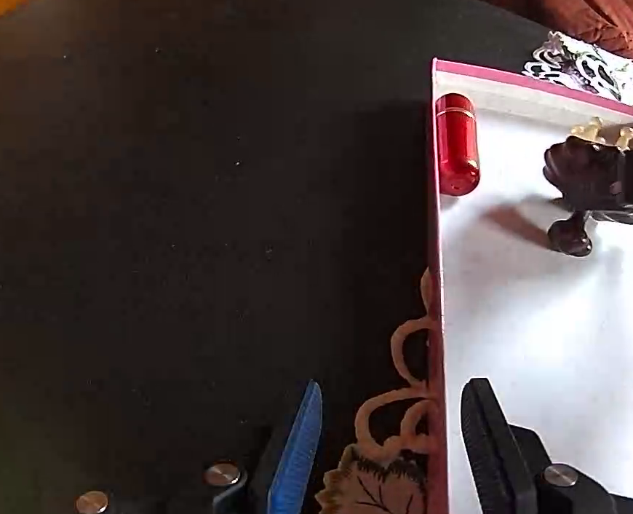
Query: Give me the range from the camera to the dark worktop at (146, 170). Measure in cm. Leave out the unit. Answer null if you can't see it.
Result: 24.4
